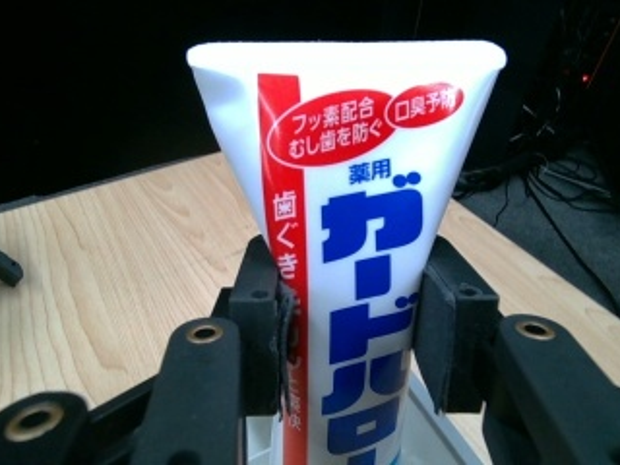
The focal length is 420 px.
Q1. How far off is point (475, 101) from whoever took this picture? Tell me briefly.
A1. From the viewpoint of this photo, point (475, 101) is 7.3cm away.

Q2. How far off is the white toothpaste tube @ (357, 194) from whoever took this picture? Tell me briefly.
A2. From the viewpoint of this photo, the white toothpaste tube @ (357, 194) is 7.4cm away.

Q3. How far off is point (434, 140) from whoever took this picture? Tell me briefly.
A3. From the viewpoint of this photo, point (434, 140) is 7.3cm away.

